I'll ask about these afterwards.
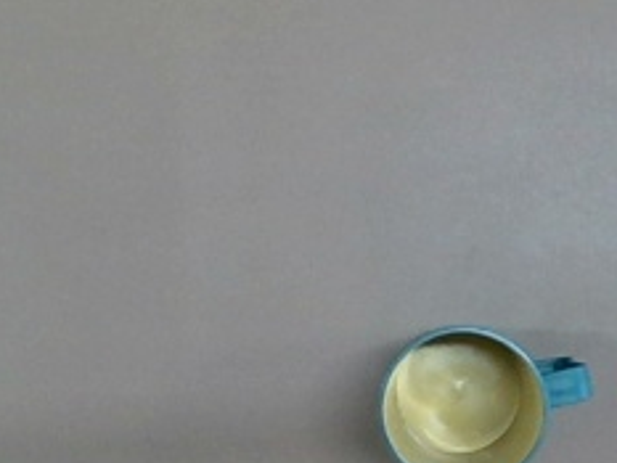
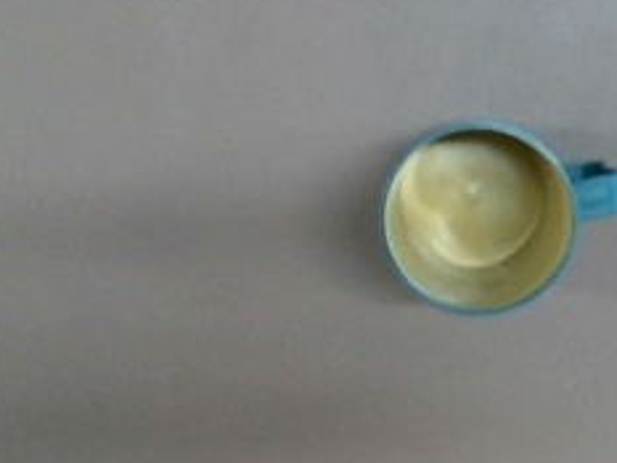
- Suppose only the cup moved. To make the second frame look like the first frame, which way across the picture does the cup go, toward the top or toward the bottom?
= toward the bottom
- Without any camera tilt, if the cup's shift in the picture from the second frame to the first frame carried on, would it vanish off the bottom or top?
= bottom
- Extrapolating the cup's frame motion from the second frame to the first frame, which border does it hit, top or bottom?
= bottom
